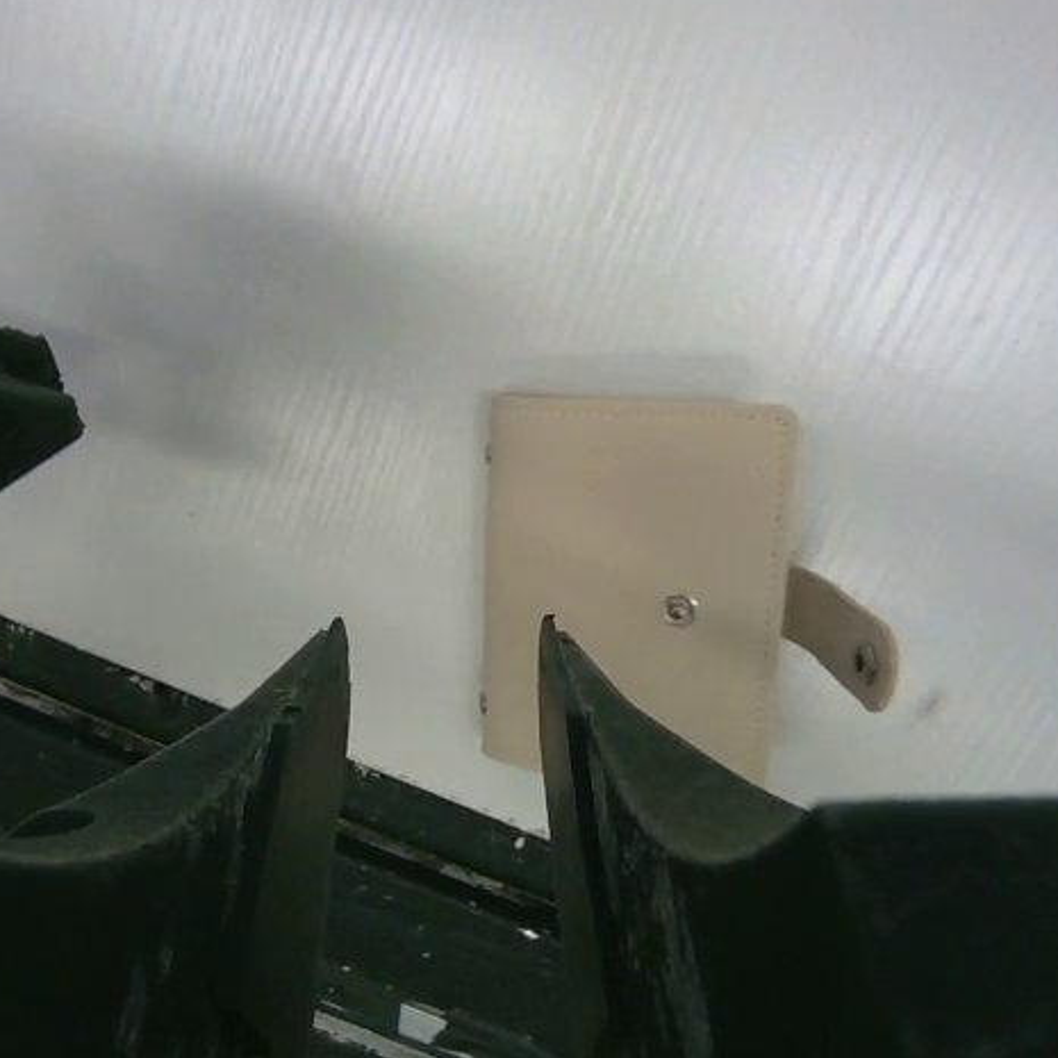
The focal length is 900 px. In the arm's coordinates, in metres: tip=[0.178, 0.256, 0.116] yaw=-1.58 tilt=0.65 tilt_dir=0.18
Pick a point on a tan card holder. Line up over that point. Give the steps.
Tan card holder: pixel (638, 510)
Going straight down, the gripper lands at: (503, 529)
Error right in the picture ~ 0.035 m
Error up in the picture ~ 0.007 m
Picture right, in the arm's axes = (cos(yaw), sin(yaw)) = (cos(-1.58), sin(-1.58)) = (-0.009, -1.000)
Picture up, in the arm's axes = (-sin(yaw), cos(yaw)) = (1.000, -0.009)
Move = error right * picture right + error up * picture up = 0.035 * (-0.009, -1.000) + 0.007 * (1.000, -0.009) = (0.007, -0.035) m
Target = tip + move = (0.178, 0.256) + (0.007, -0.035) = (0.185, 0.221) m
Distance to move = sqrt(0.007**2 + (-0.035)**2) = 0.036 m
Lined up before moving (within 0.02 m)? 0.036 >= 0.02, so no
